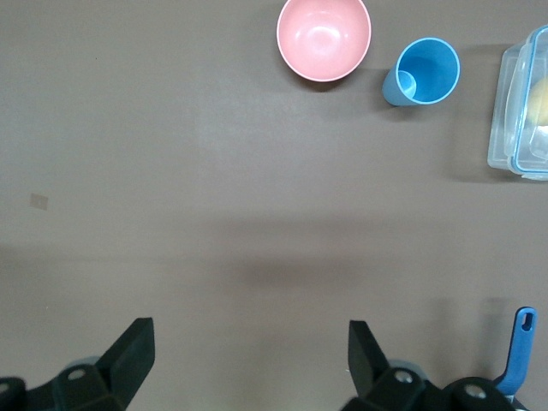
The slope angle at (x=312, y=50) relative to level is 7°.
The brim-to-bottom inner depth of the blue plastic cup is 100 mm.
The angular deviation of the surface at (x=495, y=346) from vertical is 90°.
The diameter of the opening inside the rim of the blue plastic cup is 75 mm.
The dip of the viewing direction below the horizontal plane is 82°.
